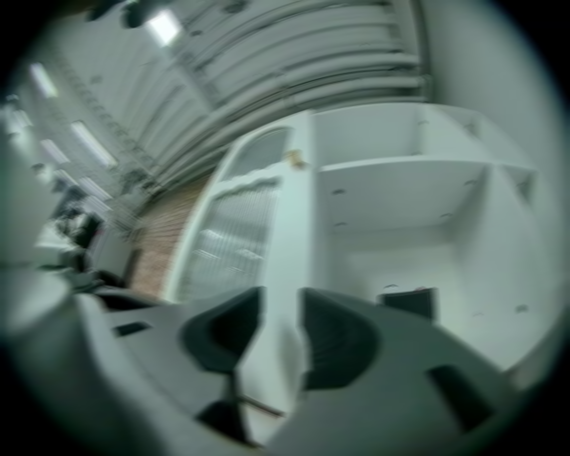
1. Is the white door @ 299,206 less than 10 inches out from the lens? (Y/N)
Y.
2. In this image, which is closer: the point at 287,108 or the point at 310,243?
point at 310,243
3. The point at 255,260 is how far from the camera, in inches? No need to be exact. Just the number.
7
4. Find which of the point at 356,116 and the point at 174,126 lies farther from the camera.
point at 174,126
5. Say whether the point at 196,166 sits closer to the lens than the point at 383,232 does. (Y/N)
N.
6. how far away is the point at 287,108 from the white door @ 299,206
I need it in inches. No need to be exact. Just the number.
40
